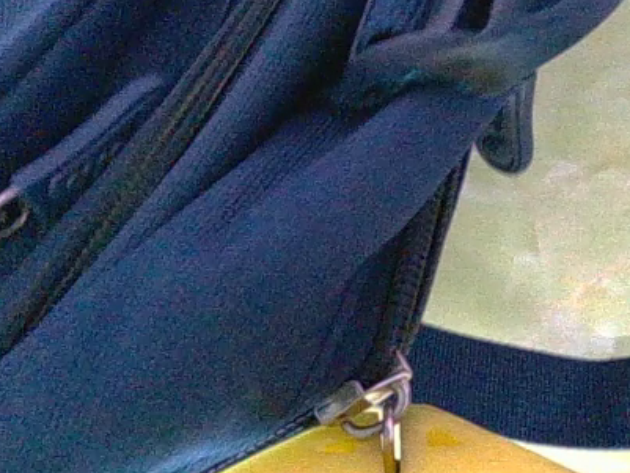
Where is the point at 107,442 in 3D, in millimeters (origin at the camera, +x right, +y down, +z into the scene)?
(-23, 23, 72)

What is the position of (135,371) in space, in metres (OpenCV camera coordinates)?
(-0.020, 0.015, 0.071)

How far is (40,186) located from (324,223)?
46mm

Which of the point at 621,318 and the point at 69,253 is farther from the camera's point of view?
the point at 621,318

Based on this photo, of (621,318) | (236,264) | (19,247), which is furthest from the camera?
(621,318)

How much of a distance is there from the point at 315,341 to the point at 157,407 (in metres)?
0.020

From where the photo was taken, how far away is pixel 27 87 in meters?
0.099

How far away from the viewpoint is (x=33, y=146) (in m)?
0.101

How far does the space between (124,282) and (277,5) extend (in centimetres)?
4.5

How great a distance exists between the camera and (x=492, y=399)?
172mm

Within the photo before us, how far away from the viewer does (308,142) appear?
0.084m

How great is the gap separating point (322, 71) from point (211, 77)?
1.7 cm

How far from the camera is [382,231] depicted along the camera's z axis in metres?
0.078

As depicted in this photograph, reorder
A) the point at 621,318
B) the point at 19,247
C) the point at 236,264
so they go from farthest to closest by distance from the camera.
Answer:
the point at 621,318, the point at 19,247, the point at 236,264

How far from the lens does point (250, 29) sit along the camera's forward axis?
0.091 meters

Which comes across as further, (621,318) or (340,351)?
(621,318)

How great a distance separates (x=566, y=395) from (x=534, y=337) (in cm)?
1.8

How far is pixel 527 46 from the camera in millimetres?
70

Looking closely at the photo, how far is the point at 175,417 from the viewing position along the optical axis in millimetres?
72

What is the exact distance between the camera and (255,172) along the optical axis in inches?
3.23

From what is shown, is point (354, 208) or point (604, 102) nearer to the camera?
point (354, 208)

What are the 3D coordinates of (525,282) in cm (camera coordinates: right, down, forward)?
(6.2, 1.4, 17.7)
